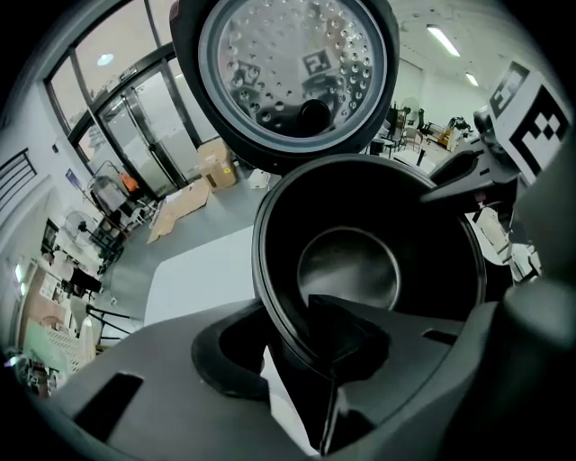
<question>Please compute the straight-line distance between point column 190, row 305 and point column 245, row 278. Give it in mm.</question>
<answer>179 millimetres</answer>
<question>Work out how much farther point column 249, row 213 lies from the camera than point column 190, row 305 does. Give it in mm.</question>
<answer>1326 millimetres</answer>
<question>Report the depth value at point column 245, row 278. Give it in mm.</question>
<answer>328 millimetres</answer>
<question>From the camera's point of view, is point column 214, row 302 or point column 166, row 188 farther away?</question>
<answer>point column 166, row 188</answer>
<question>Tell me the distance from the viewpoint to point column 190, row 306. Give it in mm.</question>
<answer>293 millimetres</answer>
